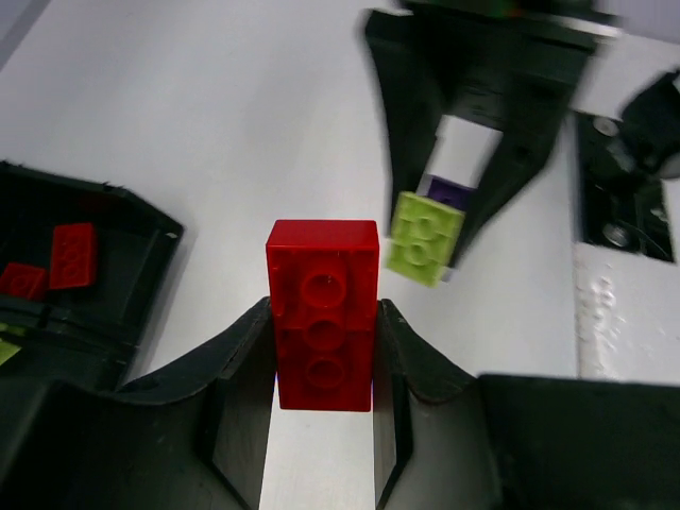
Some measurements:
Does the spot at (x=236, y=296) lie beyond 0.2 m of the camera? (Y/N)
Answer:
Y.
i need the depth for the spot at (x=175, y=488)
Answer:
Roughly 0.064 m.
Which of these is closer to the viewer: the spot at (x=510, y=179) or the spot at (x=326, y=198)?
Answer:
The spot at (x=510, y=179).
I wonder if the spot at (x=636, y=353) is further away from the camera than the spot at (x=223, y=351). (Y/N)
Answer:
Y.
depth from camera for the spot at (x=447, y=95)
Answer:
Roughly 0.210 m.
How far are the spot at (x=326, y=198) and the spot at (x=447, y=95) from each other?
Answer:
Roughly 0.266 m.
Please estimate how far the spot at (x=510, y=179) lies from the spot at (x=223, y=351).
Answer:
Roughly 0.144 m.
